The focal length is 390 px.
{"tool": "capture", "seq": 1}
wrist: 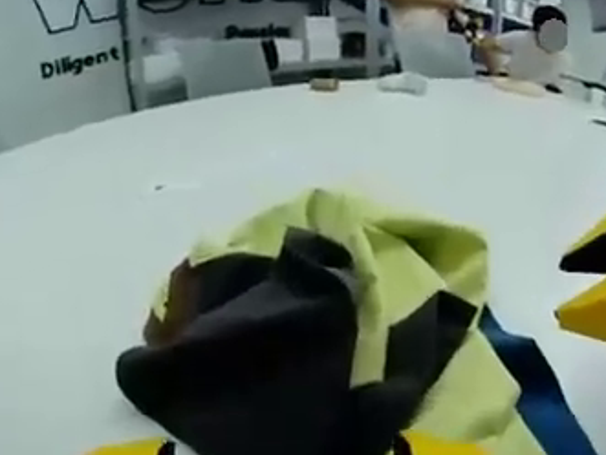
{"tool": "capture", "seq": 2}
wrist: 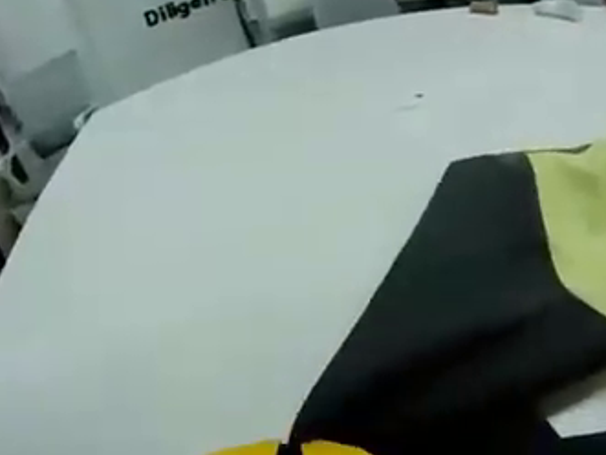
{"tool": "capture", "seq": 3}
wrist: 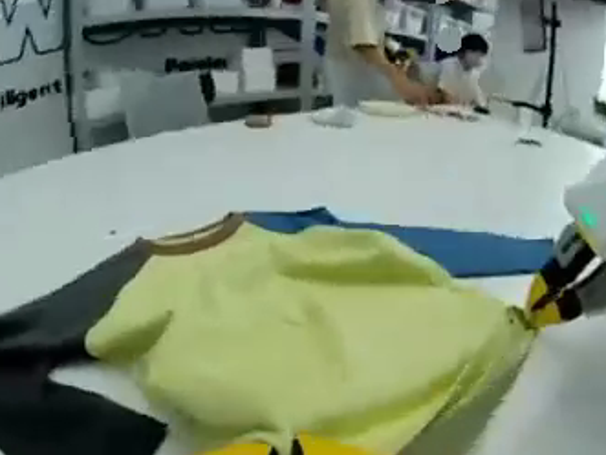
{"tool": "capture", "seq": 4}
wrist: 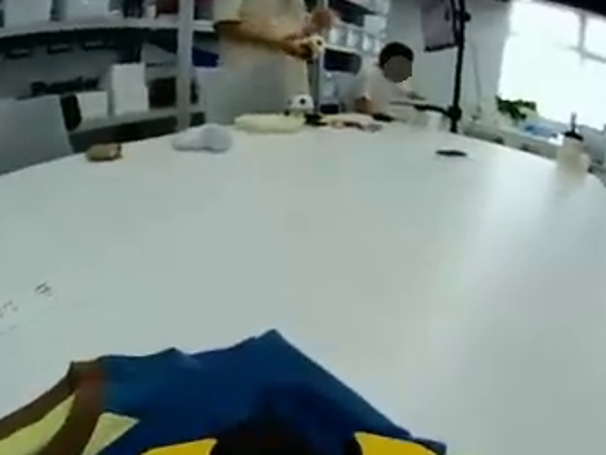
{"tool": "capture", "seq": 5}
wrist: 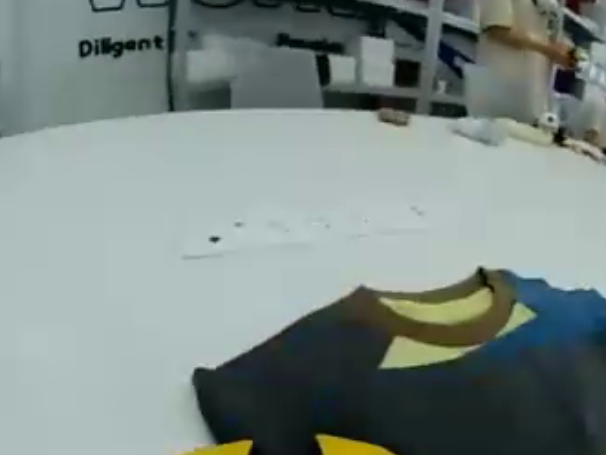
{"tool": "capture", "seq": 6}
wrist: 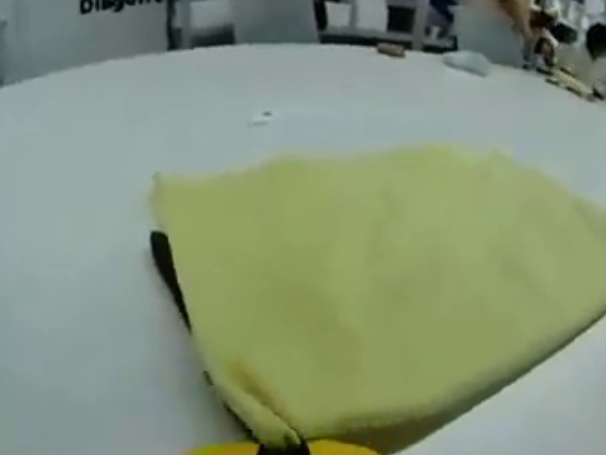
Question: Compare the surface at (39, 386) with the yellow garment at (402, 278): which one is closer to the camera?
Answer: The surface at (39, 386) is nearer the lens.

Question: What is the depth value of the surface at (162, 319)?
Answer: Estimated at 17.4 centimetres.

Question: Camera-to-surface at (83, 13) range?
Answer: It's about 184.5 centimetres away.

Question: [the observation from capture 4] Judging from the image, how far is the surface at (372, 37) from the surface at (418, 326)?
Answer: About 463.9 centimetres, straight-line.

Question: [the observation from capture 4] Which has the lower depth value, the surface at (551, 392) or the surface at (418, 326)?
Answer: The surface at (551, 392) is closer.

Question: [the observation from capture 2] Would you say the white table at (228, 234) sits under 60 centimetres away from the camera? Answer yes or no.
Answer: yes

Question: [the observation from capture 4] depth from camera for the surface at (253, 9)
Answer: Maybe 137.0 centimetres.

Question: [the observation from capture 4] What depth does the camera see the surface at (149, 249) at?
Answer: Depth: 37.4 centimetres.

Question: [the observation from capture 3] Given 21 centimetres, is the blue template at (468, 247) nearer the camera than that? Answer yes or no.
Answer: no

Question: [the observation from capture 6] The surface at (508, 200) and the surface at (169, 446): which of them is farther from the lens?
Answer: The surface at (508, 200), by depth.

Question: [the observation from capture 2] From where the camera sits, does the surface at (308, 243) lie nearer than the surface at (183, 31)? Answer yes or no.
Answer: yes

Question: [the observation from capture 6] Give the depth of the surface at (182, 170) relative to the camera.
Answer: 30.0 centimetres, roughly.

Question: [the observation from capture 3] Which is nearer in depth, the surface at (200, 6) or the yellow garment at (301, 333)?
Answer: the yellow garment at (301, 333)

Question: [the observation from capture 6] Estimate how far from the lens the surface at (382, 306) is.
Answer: Depth: 18.0 centimetres.

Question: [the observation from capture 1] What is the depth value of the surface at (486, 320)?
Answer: It's 23.0 centimetres away.

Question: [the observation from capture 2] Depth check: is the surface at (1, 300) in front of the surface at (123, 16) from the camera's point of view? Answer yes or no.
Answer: yes

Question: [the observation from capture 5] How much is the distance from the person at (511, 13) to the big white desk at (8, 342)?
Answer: Approximately 173.4 centimetres.

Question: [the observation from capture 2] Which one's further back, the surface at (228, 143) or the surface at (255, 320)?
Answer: The surface at (228, 143) is deeper.

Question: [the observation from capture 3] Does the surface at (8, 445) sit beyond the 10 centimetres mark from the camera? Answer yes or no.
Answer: yes

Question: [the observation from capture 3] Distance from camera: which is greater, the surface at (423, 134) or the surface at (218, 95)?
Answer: The surface at (218, 95) lies farther out.

